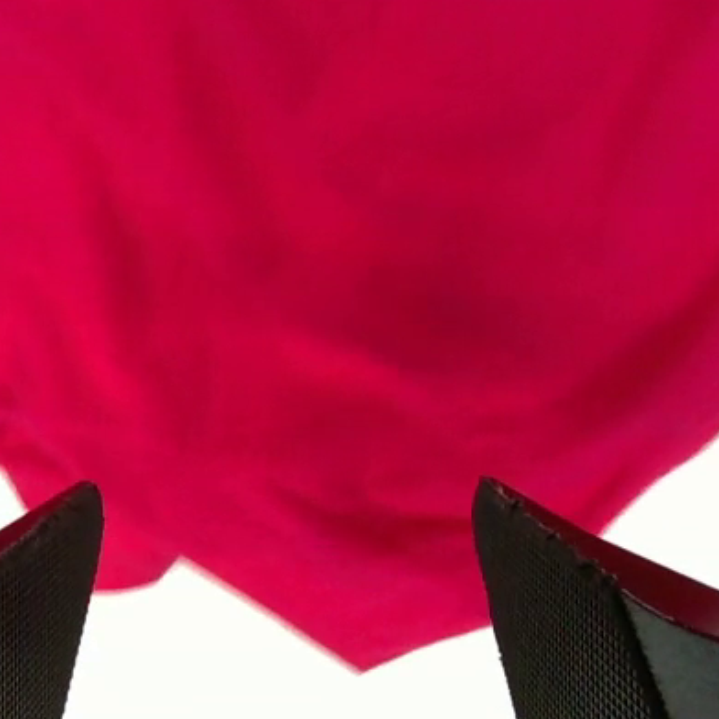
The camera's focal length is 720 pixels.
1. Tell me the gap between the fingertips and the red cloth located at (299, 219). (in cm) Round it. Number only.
8
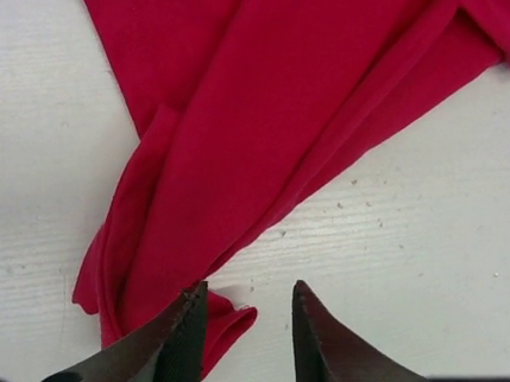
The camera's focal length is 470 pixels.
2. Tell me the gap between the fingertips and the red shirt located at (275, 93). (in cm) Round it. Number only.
12
